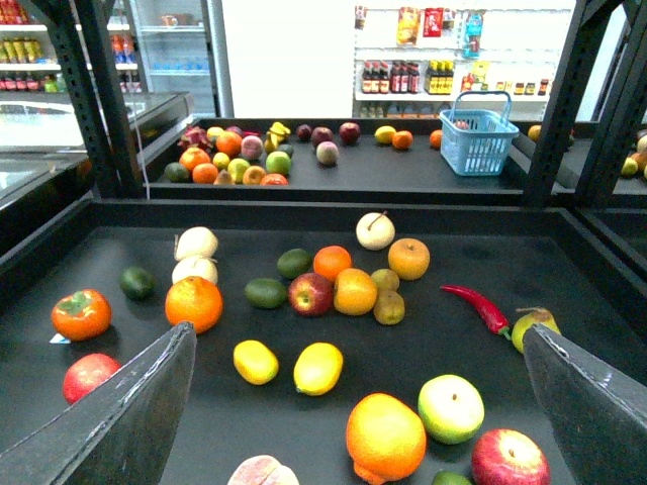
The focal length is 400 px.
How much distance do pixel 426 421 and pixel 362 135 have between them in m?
1.416

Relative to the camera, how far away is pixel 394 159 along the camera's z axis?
1495 millimetres

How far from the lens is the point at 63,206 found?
1.016 m

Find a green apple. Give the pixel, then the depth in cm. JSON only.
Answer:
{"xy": [452, 407], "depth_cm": 50.5}

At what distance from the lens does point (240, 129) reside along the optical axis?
5.547 feet

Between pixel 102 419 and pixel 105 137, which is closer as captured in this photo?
pixel 102 419

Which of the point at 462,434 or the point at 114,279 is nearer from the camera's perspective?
the point at 462,434

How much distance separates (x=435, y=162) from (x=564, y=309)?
83.4cm

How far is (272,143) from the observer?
154.7cm

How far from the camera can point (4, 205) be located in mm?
862

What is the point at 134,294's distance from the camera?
0.756 metres

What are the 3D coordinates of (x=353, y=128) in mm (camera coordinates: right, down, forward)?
(120, -480, 1627)

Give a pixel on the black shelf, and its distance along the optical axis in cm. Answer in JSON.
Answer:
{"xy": [475, 258], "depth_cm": 90.3}

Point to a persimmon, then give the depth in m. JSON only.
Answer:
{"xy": [82, 314], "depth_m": 0.656}

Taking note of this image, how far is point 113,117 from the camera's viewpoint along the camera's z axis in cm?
94.6

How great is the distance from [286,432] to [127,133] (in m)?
0.817

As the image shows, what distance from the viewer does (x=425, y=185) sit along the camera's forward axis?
1.297 m

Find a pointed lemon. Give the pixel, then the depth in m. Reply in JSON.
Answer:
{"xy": [318, 369], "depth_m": 0.578}

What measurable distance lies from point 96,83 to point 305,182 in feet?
2.083

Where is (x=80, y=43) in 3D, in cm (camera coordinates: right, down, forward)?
(-51.8, -43.4, 85.0)

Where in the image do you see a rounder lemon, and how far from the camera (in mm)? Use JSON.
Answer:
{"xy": [255, 360], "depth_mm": 600}

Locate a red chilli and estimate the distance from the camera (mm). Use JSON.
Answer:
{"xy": [477, 306], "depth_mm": 745}

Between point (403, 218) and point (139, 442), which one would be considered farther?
point (403, 218)
